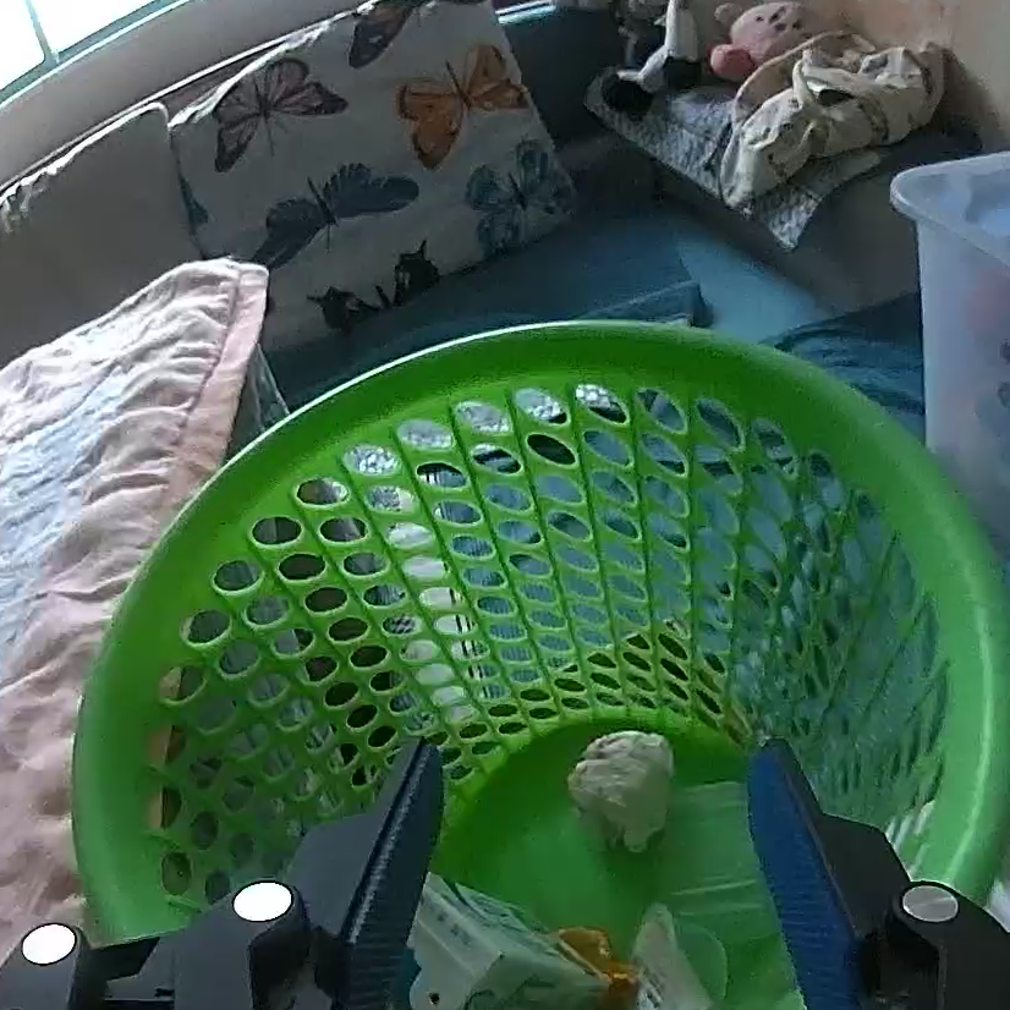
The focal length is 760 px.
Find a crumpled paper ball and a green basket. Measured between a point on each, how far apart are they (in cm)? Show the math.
Crumpled paper ball: at (624, 788), depth ≈ 36.4 cm
Green basket: at (197, 559), depth ≈ 23.9 cm
Offset across the image ≈ 19.1 cm
Depth offset = 36.4 - 23.9 = 12.5 cm
Distance = √(offset across the image² + depth offset²) = √(19.1² + 12.5²) = 22.8 cm
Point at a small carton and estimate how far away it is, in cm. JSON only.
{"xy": [492, 980], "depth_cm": 23.8}
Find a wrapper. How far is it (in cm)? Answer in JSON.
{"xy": [664, 980], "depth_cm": 30.8}
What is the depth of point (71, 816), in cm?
17.5
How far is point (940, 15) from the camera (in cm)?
63.9
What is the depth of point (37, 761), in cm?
19.3
